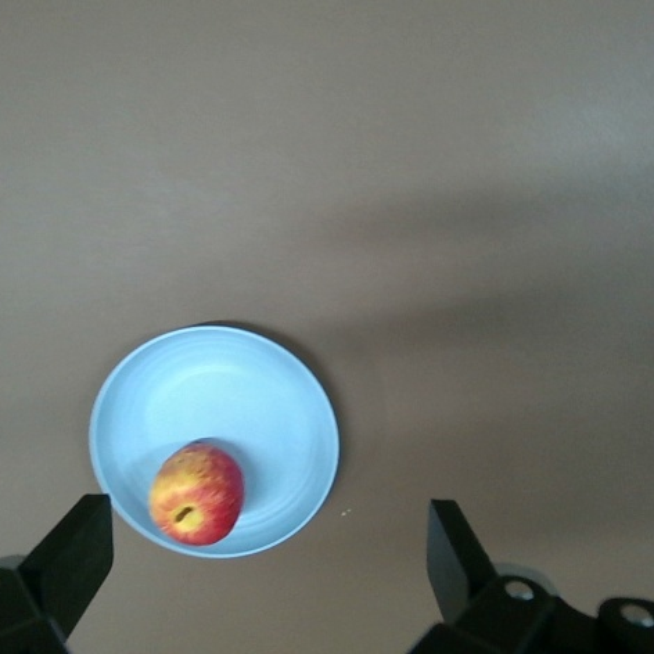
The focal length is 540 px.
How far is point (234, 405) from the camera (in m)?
0.45
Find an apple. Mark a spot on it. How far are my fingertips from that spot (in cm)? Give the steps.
Where the fingertips would meet: pixel (271, 530), depth ≈ 16.4 cm
Apple: pixel (197, 495), depth ≈ 39.7 cm
Ahead = object depth - fingertip depth = 39.7 - 16.4 = 23.3 cm
Right of the fingertips ≈ -6.9 cm
Down from the fingertips ≈ 6.2 cm
Total distance = √(ahead² + right² + down²) = √(23.3² + (-6.9)² + 6.2²) = 25.1 cm
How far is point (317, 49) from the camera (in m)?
0.40
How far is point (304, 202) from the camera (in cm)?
41.8
